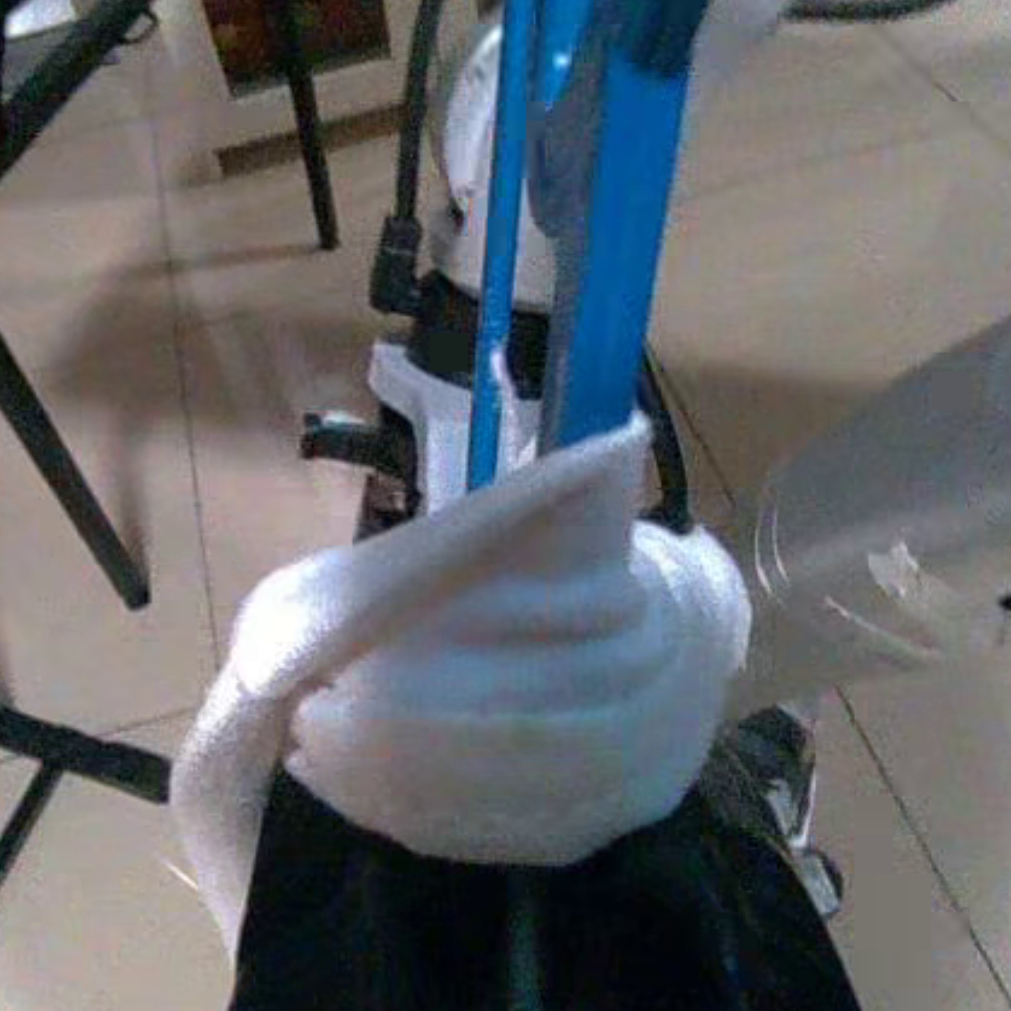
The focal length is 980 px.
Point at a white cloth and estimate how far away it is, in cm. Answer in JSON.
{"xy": [491, 681], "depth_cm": 5.9}
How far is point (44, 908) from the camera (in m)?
0.86
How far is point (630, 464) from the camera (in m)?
0.06
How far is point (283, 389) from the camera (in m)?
1.15
